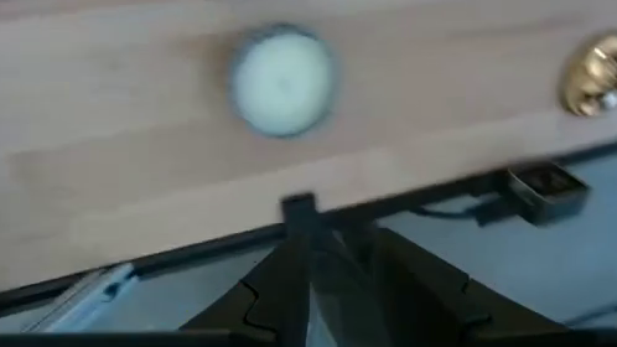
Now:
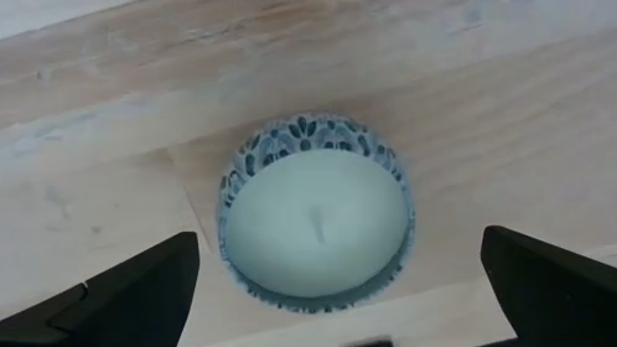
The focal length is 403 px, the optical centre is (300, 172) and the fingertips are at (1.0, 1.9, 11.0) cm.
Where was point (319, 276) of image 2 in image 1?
[281, 119]
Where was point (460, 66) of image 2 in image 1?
[363, 9]
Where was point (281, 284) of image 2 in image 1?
[260, 122]
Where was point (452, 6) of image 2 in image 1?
out of view
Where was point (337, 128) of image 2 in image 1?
[302, 26]
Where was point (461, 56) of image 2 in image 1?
[363, 3]
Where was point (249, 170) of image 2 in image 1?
[255, 43]
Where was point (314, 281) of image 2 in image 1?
[277, 123]
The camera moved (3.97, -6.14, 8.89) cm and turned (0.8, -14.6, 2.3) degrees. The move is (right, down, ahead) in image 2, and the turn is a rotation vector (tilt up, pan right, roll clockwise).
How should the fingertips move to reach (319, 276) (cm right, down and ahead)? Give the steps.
Same point in image 1: (281, 119)
Lens distortion: small
With the camera's turn undone = (281, 119) rotated by (-0.8, 14.6, -2.3) degrees = (383, 122)
Shift in y = 122 - 276 = -154 px
Pixels from centre = 122 - 172 = -50 px
Depth = (focal length * move down - pixels from centre * move ahead) / shift = (403 * (-6.14) - (-50) * 8.89) / (-154) = (-2474.42 - (-444.5)) / (-154) = -2029.92 / (-154) = 13.2 cm
Right of the camera = (x - centre x) * depth / focal length = (319 - 300) * 13.2 / 403 = 0.6 cm
Down from the camera = (y - centre y) * depth / focal length = (276 - 172) * 13.2 / 403 = 3.4 cm
From the fingertips = (right, down, depth) - fingertips = (0.6, 3.4, 13.2) - (1.0, 1.9, 11.0) = (-0.4, 1.5, 2.2) cm
Would closing now pinch that exact spot? no
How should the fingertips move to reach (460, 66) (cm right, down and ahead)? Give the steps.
Same point in image 1: (363, 9)
Lens distortion: small
With the camera's turn undone = (363, 9) rotated by (-0.8, 14.6, -2.3) degrees = (467, -1)
Shift in y = -1 - 66 = -67 px
Pixels from centre = -1 - 172 = -173 px
Depth = (focal length * move down - pixels from centre * move ahead) / shift = (403 * (-6.14) - (-173) * 8.89) / (-67) = (-2474.42 - (-1537.97)) / (-67) = -936.45 / (-67) = 14.0 cm
Right of the camera = (x - centre x) * depth / focal length = (460 - 300) * 14.0 / 403 = 5.6 cm
Down from the camera = (y - centre y) * depth / focal length = (66 - 172) * 14.0 / 403 = -3.7 cm
From the fingertips = (right, down, depth) - fingertips = (5.6, -3.7, 14.0) - (1.0, 1.9, 11.0) = (4.6, -5.6, 3.0) cm
Would closing now pinch that exact spot? no
